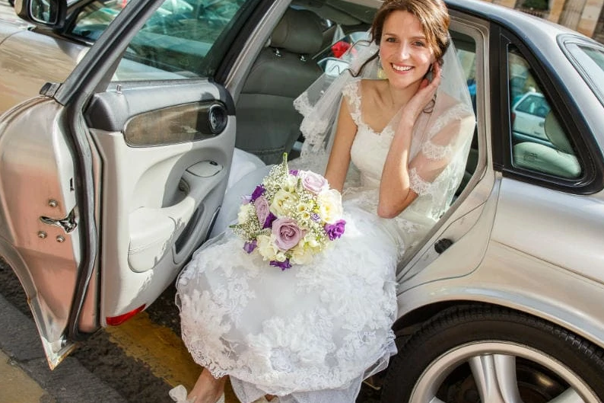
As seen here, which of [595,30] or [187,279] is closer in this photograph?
[187,279]

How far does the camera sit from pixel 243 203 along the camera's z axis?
2178 millimetres

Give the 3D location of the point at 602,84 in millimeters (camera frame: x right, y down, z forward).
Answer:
(995, -389, 1880)

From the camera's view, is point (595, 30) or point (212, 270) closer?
point (212, 270)

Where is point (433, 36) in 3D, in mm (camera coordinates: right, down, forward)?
(492, -619, 2167)

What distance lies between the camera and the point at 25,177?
175cm

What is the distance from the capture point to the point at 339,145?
2.50 meters

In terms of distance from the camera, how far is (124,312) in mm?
2003

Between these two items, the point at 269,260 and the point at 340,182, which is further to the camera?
the point at 340,182

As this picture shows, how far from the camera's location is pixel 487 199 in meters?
1.83

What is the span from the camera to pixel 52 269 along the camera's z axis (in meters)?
1.83

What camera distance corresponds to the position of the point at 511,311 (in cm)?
171

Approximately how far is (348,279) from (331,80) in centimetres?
140

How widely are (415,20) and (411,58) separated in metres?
0.14

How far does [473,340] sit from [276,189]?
829 millimetres

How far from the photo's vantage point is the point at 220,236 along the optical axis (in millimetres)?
2280

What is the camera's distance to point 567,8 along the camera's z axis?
24127 millimetres

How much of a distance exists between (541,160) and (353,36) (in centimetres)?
188

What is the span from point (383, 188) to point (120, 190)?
97 cm

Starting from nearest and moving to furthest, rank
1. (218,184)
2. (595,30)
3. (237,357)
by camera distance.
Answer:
1. (237,357)
2. (218,184)
3. (595,30)

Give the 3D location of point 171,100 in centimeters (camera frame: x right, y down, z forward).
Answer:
(-45, -35, 208)

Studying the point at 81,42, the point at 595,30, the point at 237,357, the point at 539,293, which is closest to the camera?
the point at 539,293

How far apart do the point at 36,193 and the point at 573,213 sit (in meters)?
1.56
